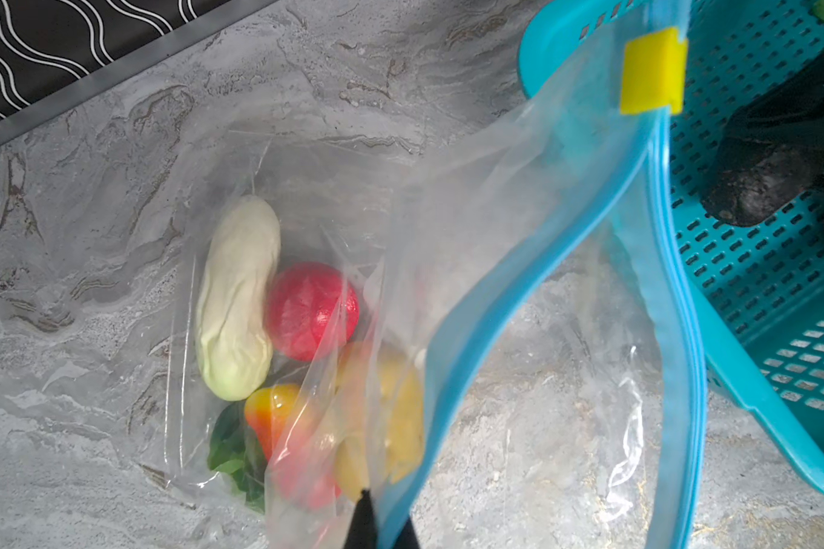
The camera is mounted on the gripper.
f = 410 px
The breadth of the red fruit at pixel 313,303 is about 0.061 meters.
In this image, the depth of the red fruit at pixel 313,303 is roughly 0.259 meters.
